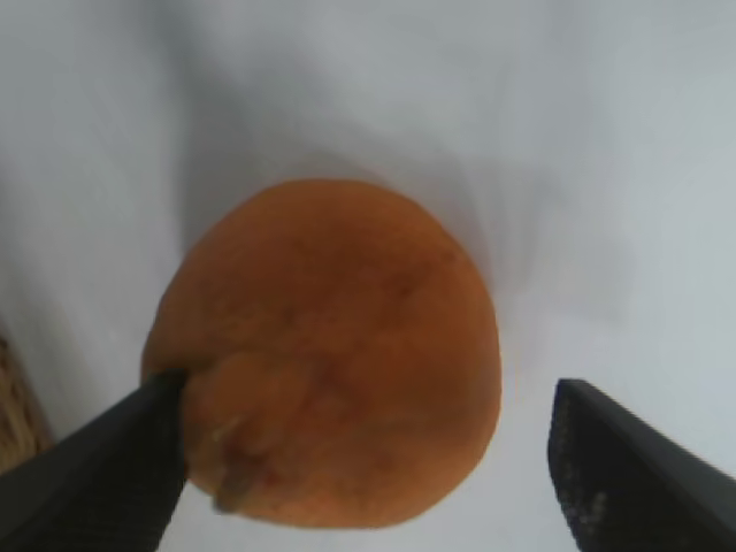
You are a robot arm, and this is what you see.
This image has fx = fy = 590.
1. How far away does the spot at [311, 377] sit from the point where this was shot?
0.108 m
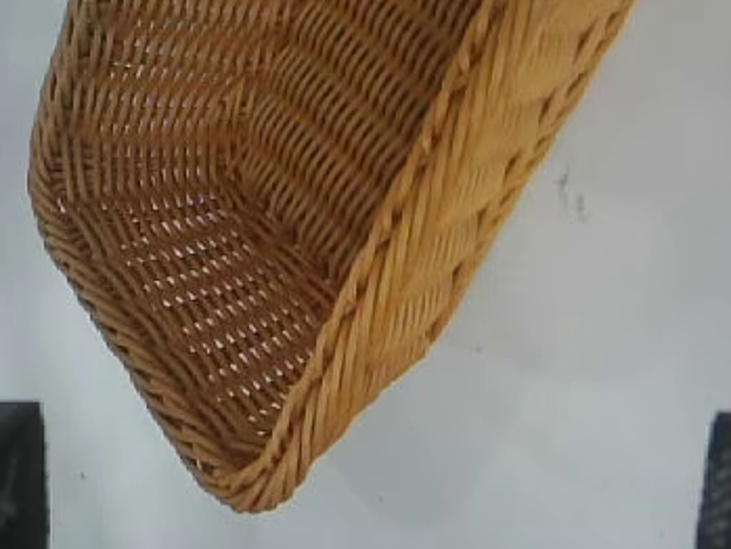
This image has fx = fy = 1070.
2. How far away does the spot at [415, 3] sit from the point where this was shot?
0.364 m
